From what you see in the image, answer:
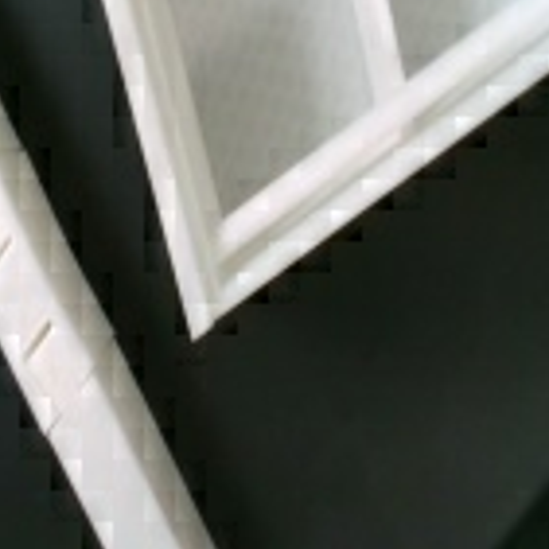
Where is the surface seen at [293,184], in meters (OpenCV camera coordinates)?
(0.006, -0.015, 0.178)

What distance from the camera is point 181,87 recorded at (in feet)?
0.660

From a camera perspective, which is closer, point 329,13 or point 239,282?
point 239,282

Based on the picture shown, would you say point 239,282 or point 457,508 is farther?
point 457,508

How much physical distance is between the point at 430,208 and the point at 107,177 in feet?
0.397

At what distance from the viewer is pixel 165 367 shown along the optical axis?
235mm

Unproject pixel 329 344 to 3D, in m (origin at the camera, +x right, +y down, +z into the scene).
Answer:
(0.021, 0.015, 0.236)

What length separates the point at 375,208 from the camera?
0.760 ft

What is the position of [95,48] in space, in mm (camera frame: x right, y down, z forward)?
(-65, -46, 224)

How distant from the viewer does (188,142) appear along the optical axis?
18.6 centimetres

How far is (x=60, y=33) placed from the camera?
0.223m

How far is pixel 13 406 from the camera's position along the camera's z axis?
0.234 m

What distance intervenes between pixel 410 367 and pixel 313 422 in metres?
0.040

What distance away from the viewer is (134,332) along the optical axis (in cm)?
23.4

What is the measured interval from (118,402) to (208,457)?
0.136ft

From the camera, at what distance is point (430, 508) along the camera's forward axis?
0.798 ft

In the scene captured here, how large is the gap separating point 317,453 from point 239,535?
0.036 metres

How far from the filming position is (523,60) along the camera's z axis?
175mm

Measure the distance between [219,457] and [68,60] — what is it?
0.330 ft

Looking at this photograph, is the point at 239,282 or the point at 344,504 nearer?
the point at 239,282

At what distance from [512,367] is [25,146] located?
19.0cm
